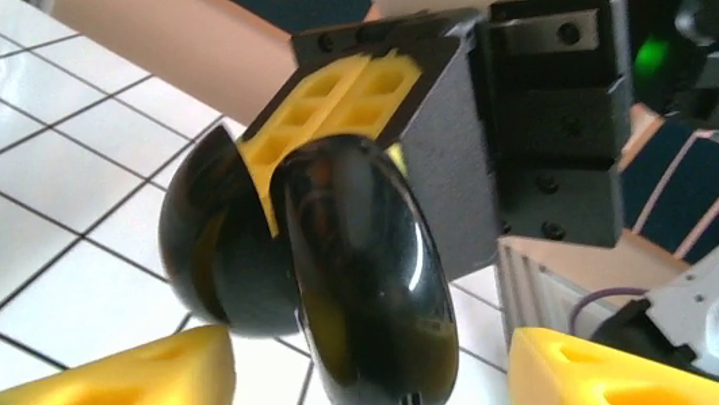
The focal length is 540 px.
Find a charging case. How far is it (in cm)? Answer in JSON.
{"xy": [340, 289], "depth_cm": 7.3}
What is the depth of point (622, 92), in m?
0.14
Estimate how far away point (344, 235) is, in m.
0.07
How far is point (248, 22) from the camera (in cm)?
70.0
